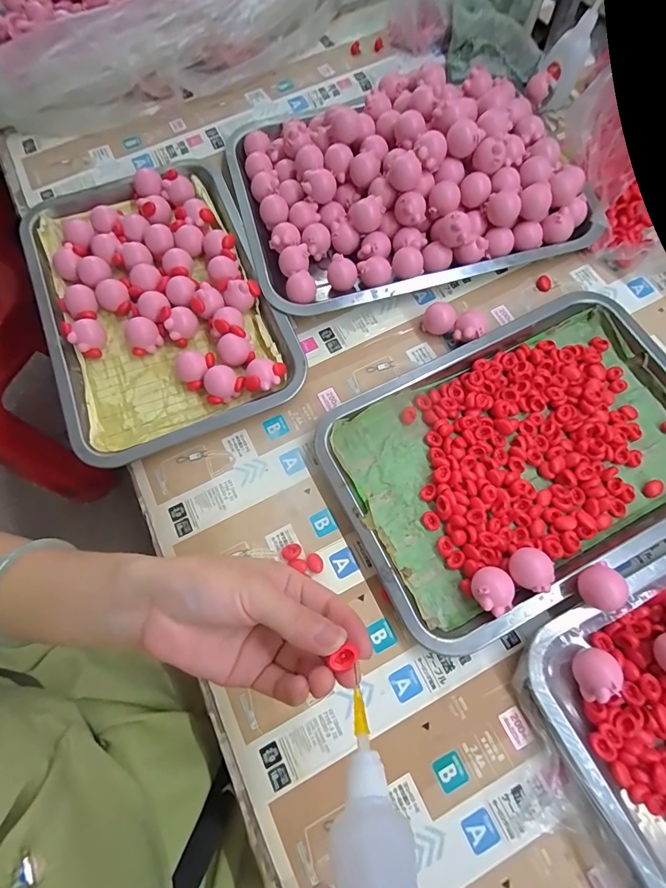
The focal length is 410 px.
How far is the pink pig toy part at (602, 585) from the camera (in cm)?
28.8
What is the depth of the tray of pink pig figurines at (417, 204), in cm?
39.7
